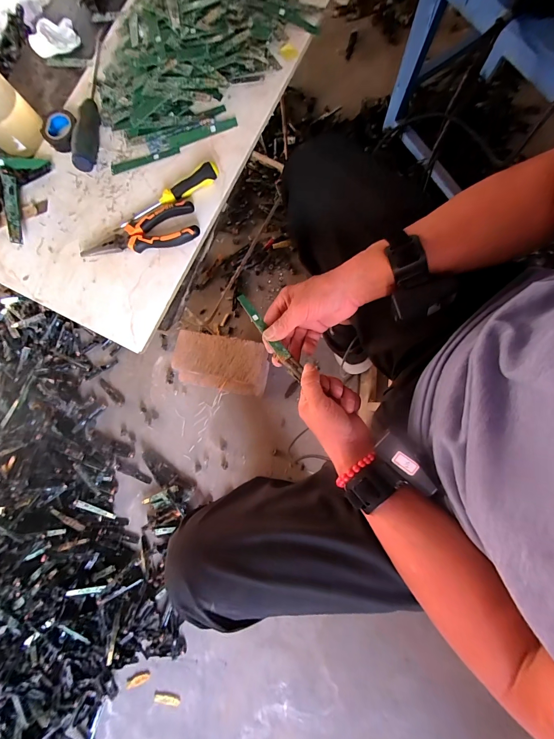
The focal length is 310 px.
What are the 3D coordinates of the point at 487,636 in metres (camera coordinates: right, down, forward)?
(0.166, 0.211, 0.248)

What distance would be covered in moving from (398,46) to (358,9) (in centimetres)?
14.1

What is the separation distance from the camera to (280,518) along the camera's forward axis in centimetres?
34.4

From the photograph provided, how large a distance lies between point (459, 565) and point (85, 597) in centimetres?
80.0

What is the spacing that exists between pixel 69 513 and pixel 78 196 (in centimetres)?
71.4

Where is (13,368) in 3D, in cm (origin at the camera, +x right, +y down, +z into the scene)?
(-69.6, -0.3, 82.8)

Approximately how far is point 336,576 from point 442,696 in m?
0.66

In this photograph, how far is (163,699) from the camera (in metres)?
0.70

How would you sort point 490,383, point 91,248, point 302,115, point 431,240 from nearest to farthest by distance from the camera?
point 490,383, point 431,240, point 91,248, point 302,115

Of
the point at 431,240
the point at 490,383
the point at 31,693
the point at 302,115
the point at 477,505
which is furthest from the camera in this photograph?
the point at 302,115

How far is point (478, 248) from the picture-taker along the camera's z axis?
0.32 metres

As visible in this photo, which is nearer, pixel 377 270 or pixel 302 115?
pixel 377 270

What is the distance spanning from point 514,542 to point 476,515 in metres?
0.03

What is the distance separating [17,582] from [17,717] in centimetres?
26.7

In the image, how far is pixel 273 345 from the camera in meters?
0.40

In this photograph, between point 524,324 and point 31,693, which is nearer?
point 524,324

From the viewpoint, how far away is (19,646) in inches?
25.40

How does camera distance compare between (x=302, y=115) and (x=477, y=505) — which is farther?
(x=302, y=115)

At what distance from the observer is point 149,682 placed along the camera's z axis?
71.3 cm

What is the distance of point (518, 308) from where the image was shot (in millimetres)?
295

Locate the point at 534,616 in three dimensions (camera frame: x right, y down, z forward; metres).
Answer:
(0.163, 0.156, 0.198)

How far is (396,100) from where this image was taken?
664 millimetres

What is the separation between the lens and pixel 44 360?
841 millimetres
